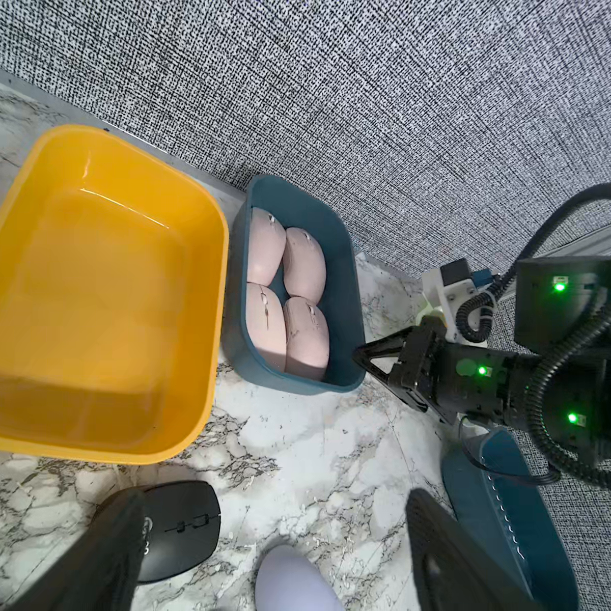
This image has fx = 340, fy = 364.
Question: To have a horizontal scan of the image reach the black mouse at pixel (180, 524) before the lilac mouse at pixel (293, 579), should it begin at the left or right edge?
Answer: left

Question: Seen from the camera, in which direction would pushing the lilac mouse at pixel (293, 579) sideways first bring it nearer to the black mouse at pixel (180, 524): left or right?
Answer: left

